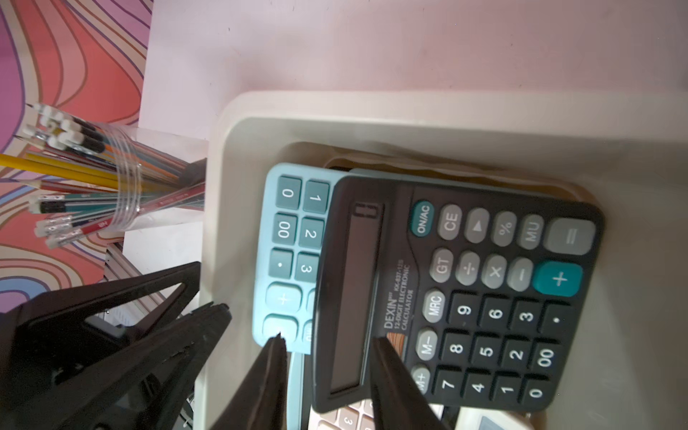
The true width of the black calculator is 14 cm.
